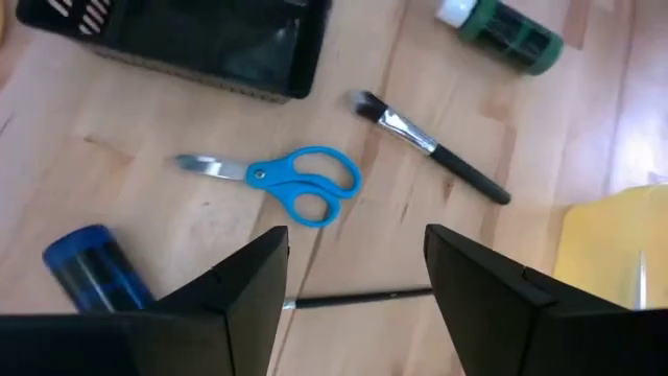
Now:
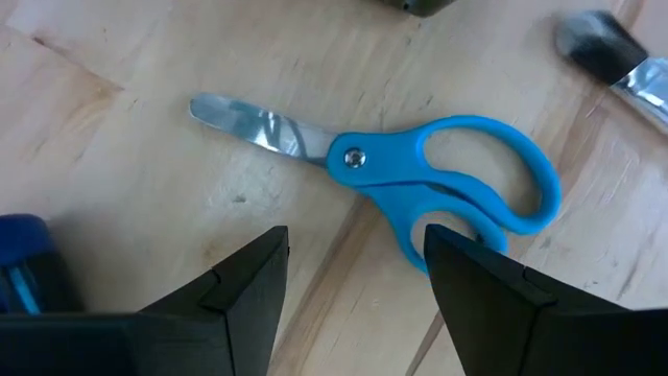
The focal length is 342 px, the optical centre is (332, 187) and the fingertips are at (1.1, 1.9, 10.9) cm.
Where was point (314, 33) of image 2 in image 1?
[232, 118]
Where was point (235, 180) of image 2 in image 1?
[201, 194]
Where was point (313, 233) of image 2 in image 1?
[245, 214]
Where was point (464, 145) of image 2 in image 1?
[313, 160]
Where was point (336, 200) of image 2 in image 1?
[254, 196]
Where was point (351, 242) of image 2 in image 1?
[265, 215]
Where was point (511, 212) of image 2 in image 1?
[339, 189]
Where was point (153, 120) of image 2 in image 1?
[154, 170]
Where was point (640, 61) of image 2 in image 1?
[384, 110]
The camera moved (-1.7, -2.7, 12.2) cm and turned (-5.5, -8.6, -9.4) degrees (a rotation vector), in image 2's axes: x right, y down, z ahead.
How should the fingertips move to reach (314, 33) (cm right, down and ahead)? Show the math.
In image 1: (232, 118)
Lens distortion: small
Without the rotation = (232, 118) rotated by (5.5, 8.6, 9.4) degrees = (299, 74)
Disparity in y = 74 - 33 = 41 px
Pixels from centre = 74 - 187 = -113 px
Depth = (focal length × move down - pixels from centre × move ahead) / disparity = (342 × (-2.7) - (-113) × 12.2) / 41 = (-923.4 - (-1378.6)) / 41 = 455.2 / 41 = 11.1 cm
Right of the camera = (x - centre x) × depth / focal length = (314 - 332) × 11.1 / 342 = -0.6 cm
Down from the camera = (y - centre y) × depth / focal length = (33 - 187) × 11.1 / 342 = -5.0 cm
From the fingertips = (right, down, depth) - fingertips = (-0.6, -5.0, 11.1) - (1.1, 1.9, 10.9) = (-1.7, -6.9, 0.2) cm
Would the fingertips close on that exact spot? no
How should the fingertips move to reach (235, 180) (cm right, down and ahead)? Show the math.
In image 1: (201, 194)
Lens distortion: small
Without the rotation = (201, 194) rotated by (5.5, 8.6, 9.4) degrees = (260, 145)
Disparity in y = 145 - 180 = -35 px
Pixels from centre = 145 - 187 = -42 px
Depth = (focal length × move down - pixels from centre × move ahead) / disparity = (342 × (-2.7) - (-42) × 12.2) / (-35) = (-923.4 - (-512.4)) / (-35) = -411 / (-35) = 11.7 cm
Right of the camera = (x - centre x) × depth / focal length = (235 - 332) × 11.7 / 342 = -3.3 cm
Down from the camera = (y - centre y) × depth / focal length = (180 - 187) × 11.7 / 342 = -0.2 cm
From the fingertips = (right, down, depth) - fingertips = (-3.3, -0.2, 11.7) - (1.1, 1.9, 10.9) = (-4.4, -2.1, 0.8) cm
Would the fingertips close on that exact spot? maybe
